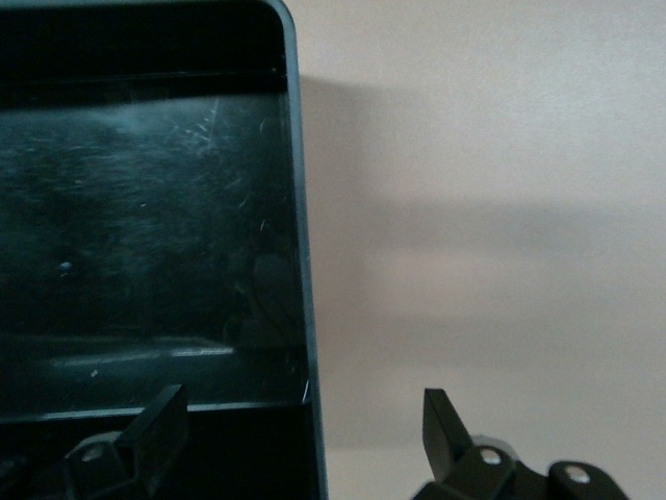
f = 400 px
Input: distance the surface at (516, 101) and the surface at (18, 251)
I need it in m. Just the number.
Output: 0.320
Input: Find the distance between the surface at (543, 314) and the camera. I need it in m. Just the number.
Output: 0.275
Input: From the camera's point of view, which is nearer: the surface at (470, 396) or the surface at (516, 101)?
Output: surface at (516, 101)
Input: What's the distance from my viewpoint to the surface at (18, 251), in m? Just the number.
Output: 0.251
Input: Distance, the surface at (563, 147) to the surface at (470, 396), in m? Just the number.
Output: 0.180
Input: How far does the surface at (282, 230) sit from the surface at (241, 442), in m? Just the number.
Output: 0.142
